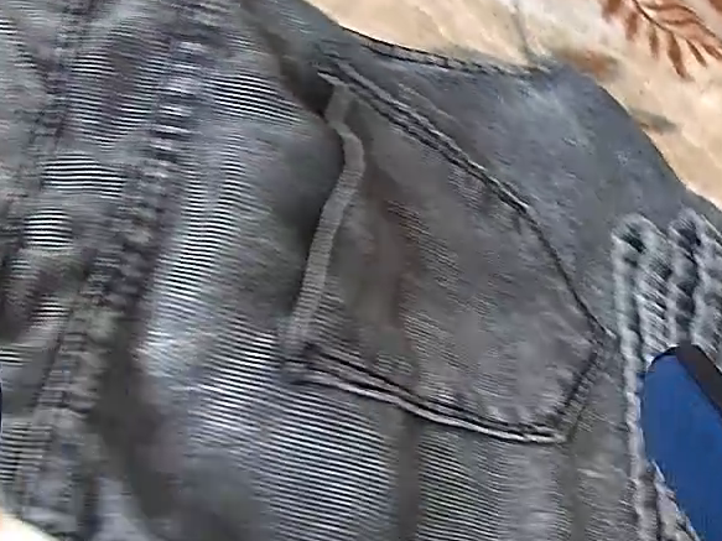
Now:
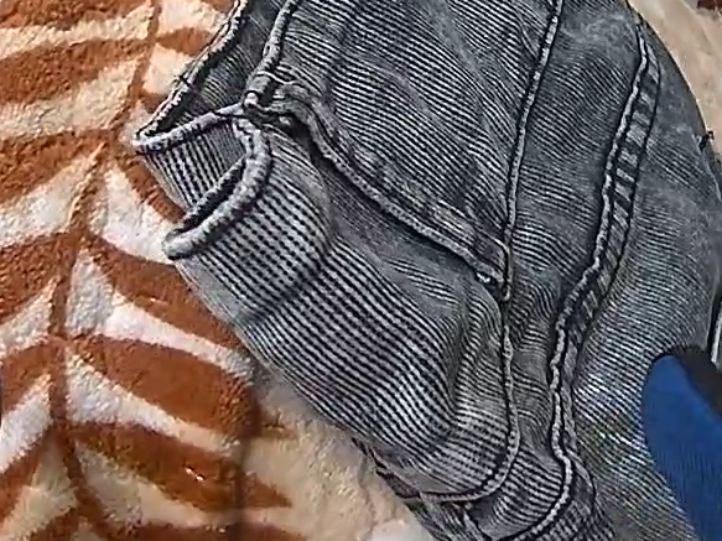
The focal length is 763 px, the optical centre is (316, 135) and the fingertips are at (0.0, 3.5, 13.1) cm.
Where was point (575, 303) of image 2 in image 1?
[105, 269]
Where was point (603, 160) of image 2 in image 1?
[145, 123]
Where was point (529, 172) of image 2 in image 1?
[50, 166]
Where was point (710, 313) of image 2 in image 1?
[292, 227]
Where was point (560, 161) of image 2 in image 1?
[92, 143]
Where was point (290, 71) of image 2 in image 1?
out of view
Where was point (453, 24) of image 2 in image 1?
out of view
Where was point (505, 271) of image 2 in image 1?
out of view
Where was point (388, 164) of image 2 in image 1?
out of view
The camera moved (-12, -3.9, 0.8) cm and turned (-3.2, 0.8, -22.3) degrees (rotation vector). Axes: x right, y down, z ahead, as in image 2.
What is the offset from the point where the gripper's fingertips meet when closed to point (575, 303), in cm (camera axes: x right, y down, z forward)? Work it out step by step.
In image 1: (105, 269)
Lens distortion: noticeable, but triangulation still works here
Without the rotation = (105, 269) rotated by (3.2, -0.8, 22.3) degrees = (68, 135)
Disparity in x = 68 − 575 = -507 px
Pixels from centre = 68 − 316 = -248 px
Depth = (focal length × move right − pixels from centre × move ahead) ÷ disparity = (763 × (-12) − (-248) × 0.8) ÷ (-507) = (-9156 − (-198.4)) ÷ (-507) = -8957.6 ÷ (-507) = 17.7 cm
Right of the camera ≈ 6.4 cm
Down from the camera ≈ 4.1 cm
From the fingertips = (right, down, depth) − fingertips = (6.4, 4.1, 17.7) − (0.0, 3.5, 13.1) = (6.4, 0.6, 4.6) cm
Between the fingers? no
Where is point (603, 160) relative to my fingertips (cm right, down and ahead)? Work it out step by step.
In image 1: (145, 123)
Lens distortion: noticeable, but triangulation still works here
Without the rotation = (145, 123) rotated by (3.2, -0.8, 22.3) degrees = (159, 15)
Disparity in x = 159 − 603 = -444 px
Pixels from centre = 159 − 316 = -157 px
Depth = (focal length × move right − pixels from centre × move ahead) ÷ disparity = (763 × (-12) − (-157) × 0.8) ÷ (-444) = (-9156 − (-125.6)) ÷ (-444) = -9030.4 ÷ (-444) = 20.3 cm
Right of the camera ≈ 8.1 cm
Down from the camera ≈ 0.7 cm
From the fingertips = (right, down, depth) − fingertips = (8.1, 0.7, 20.3) − (0.0, 3.5, 13.1) = (8.1, -2.8, 7.2) cm
Between the fingers? no
